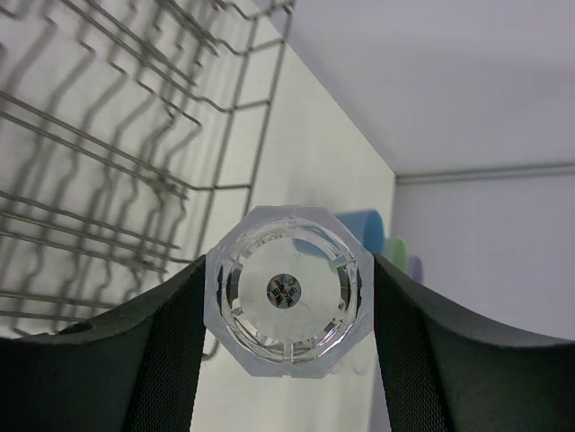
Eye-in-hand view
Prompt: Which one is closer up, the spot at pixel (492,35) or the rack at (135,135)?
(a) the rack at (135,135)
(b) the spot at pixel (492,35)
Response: (a) the rack at (135,135)

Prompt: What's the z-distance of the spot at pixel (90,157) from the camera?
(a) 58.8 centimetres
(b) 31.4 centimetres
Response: (b) 31.4 centimetres

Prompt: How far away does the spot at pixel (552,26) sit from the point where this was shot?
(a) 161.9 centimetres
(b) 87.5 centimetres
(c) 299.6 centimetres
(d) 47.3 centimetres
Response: (d) 47.3 centimetres

